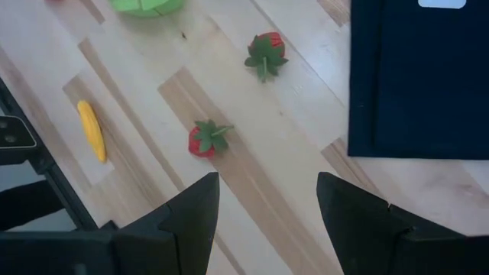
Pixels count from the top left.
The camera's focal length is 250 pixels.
What is the separation between the fingertips and the dark blue flat rectangle (cm)?
Approximately 18.5 cm
Is the robot's tool lined up with the small red strawberry, allowing 2.3 cm of error? (yes/no)
No
Lateral offset, tool tip to the little yellow pepper (cm)?
Left by 17.1 cm
Compute the depth of the little yellow pepper in camera coordinates. [cm]
Approximately 25.8 cm
How far forward, along the gripper's axis, is the small red strawberry from the tips of the jaws (cm)?
Approximately 10.7 cm
